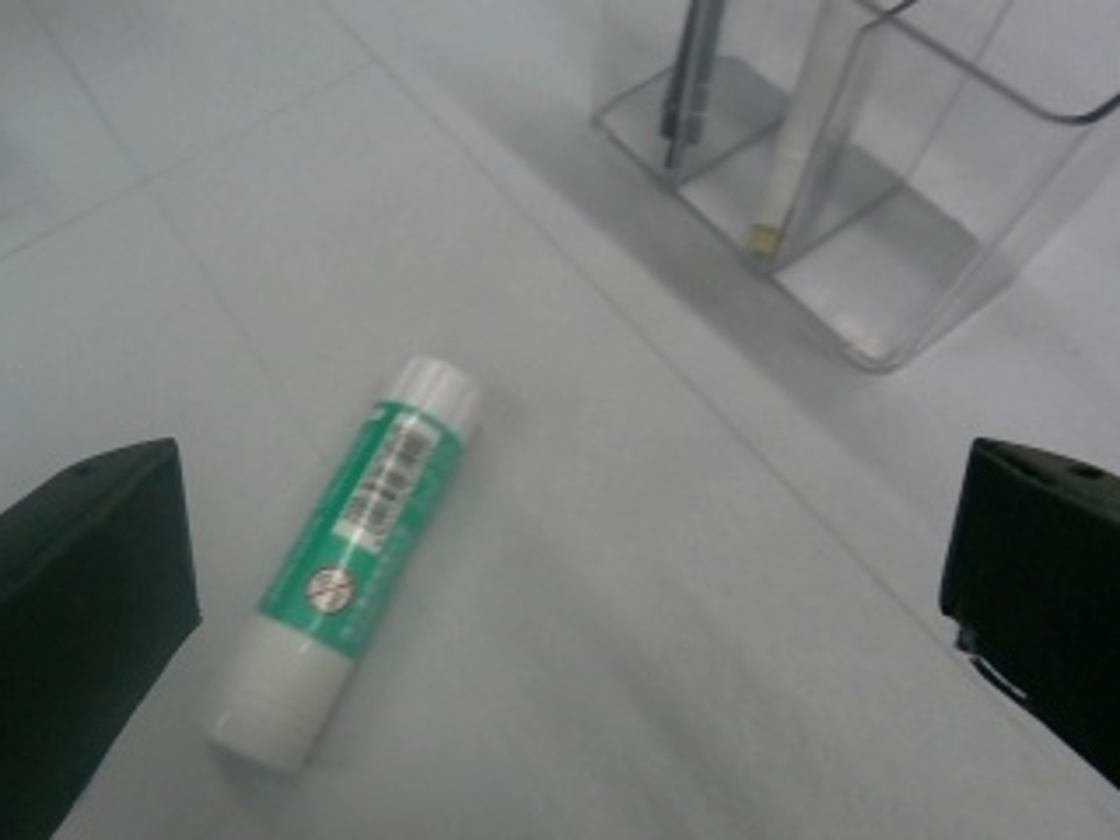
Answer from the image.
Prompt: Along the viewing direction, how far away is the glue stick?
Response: Seen from the camera, the glue stick lies at a depth of 16.6 centimeters.

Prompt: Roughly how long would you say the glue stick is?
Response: The maximum extent of the glue stick is roughly 9.7 centimeters.

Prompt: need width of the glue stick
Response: Edge to edge, the glue stick spans 2.3 centimeters.

